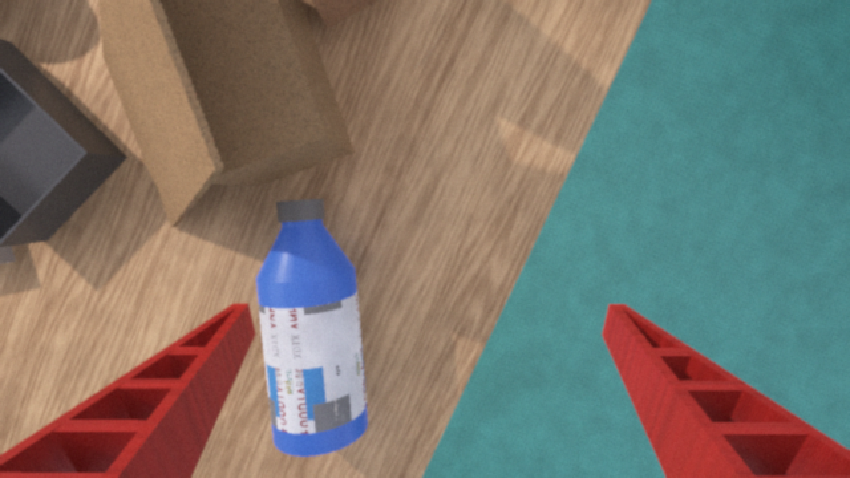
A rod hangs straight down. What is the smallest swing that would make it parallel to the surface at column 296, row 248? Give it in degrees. 59 deg
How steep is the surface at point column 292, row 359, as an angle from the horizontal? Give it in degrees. 9 deg
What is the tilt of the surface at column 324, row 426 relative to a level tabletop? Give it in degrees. 19 deg
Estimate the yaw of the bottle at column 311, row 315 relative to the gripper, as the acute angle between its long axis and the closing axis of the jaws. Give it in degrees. 86 deg
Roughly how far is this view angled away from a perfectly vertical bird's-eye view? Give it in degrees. 6 deg
